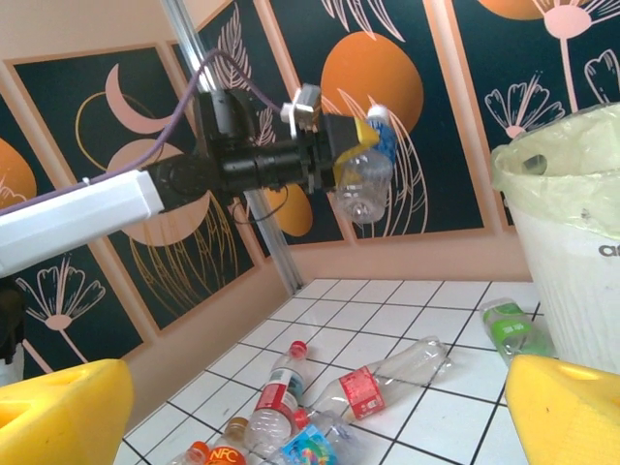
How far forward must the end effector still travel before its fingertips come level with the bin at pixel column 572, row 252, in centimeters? That'd be 22.7 centimeters.
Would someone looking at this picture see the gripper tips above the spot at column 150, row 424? Yes.
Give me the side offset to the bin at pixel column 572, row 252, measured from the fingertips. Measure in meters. Approximately 0.229 meters to the right.
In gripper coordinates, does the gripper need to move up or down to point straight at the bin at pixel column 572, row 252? Go down.
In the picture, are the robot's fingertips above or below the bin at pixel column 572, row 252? The robot's fingertips appear below the bin at pixel column 572, row 252 in the picture.
